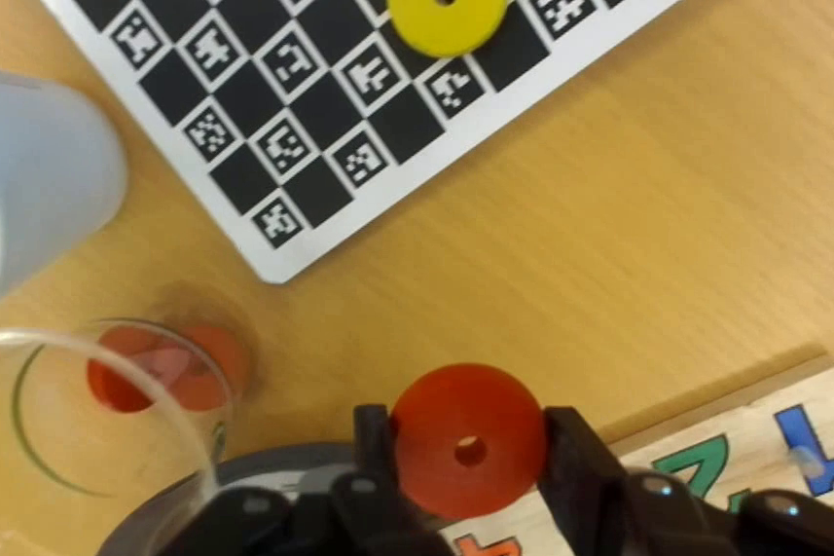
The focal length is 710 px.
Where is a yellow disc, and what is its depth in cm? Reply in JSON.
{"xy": [446, 27], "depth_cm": 22.0}
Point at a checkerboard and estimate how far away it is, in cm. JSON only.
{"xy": [303, 118], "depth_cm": 25.1}
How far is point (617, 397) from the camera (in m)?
0.281
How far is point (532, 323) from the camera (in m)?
0.275
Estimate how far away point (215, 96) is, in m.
0.255
